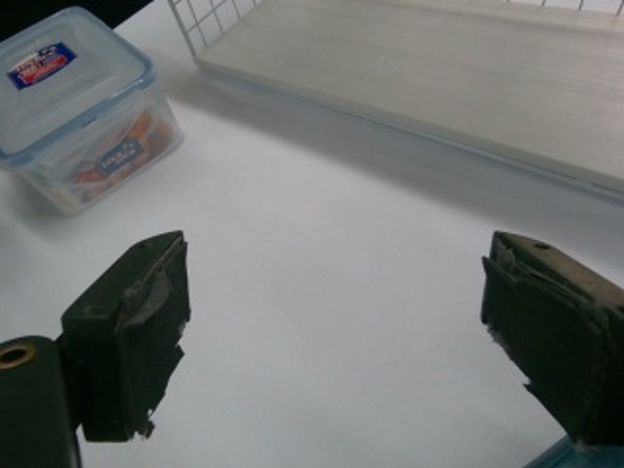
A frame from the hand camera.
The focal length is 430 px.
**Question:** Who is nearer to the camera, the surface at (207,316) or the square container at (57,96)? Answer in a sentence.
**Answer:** The surface at (207,316) is the nearer one.

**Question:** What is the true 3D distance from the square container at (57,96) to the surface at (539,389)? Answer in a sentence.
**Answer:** I get 33.4 centimetres.

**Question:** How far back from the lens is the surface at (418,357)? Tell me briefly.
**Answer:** Around 21.3 centimetres.

